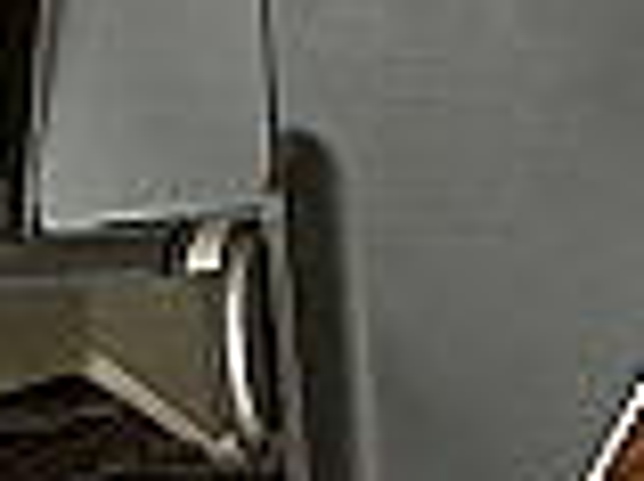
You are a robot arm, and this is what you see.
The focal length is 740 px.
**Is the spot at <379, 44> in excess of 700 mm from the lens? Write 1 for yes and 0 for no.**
0

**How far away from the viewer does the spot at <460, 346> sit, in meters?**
~0.377 m

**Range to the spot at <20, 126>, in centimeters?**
~48.2 cm

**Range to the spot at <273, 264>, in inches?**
~14.3 in

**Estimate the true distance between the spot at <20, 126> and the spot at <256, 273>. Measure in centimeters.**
~24.1 cm

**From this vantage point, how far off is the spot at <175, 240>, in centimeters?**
~34.0 cm

